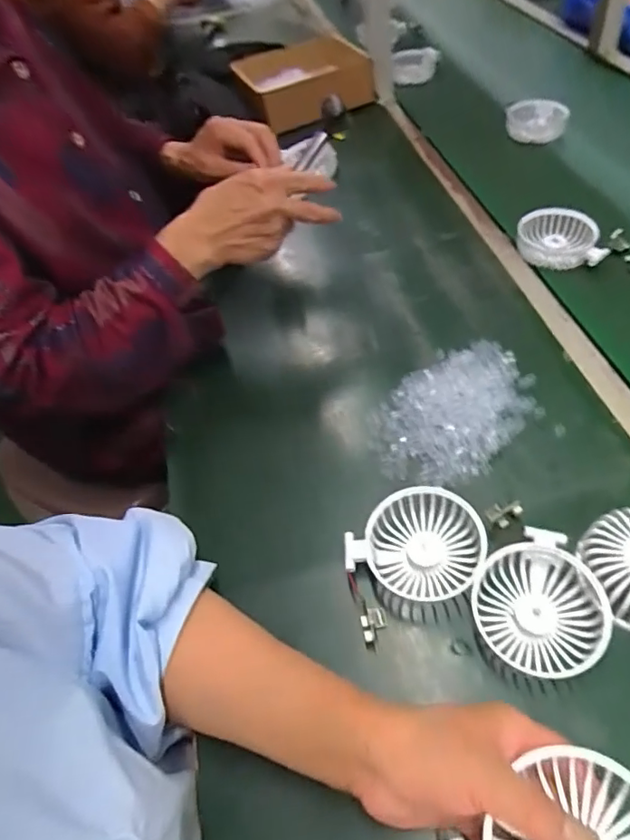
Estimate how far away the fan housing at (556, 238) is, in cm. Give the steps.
Endpoints: (517, 250), (610, 251)
Actual size: about 11.2 cm
Size in pixels = sqrt((610 - 517)^2 + (251 - 250)^2) = 93 px
Focal length: about 530 px
Distance = focal length * actual size / size in pixels = 530 * 11.2 / 93 = 63.8 cm
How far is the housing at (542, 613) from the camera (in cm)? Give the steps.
Endpoints: (496, 550), (585, 672)
Actual size: about 10.7 cm
Size in pixels = sqrt((585 - 496)^2 + (672 - 550)^2) = 151 px
Distance = focal length * actual size / size in pixels = 530 * 10.7 / 151 = 37.6 cm
